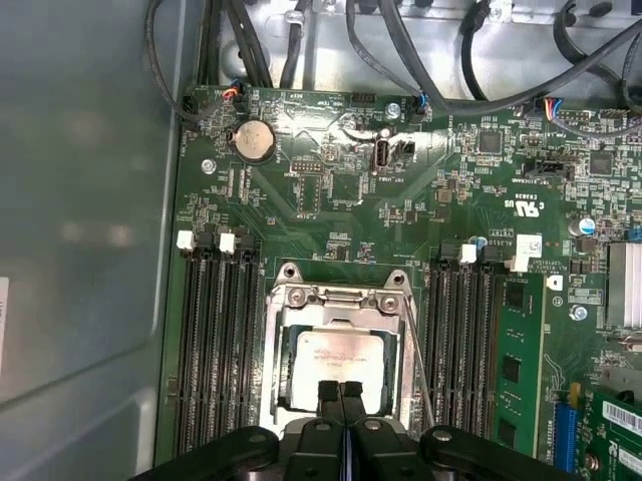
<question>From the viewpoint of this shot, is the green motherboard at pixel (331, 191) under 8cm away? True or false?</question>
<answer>false</answer>
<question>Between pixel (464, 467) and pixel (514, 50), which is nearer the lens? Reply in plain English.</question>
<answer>From the camera's viewpoint, the closer of pixel (514, 50) and pixel (464, 467) is pixel (464, 467).</answer>
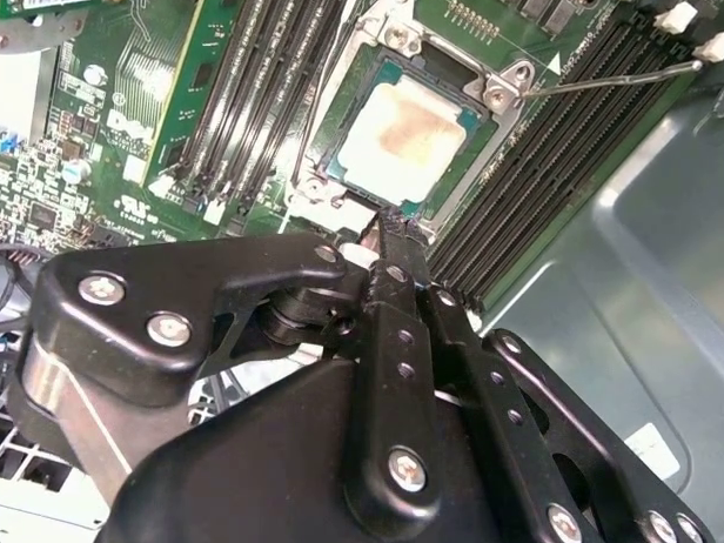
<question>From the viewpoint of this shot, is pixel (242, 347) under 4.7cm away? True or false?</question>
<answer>false</answer>
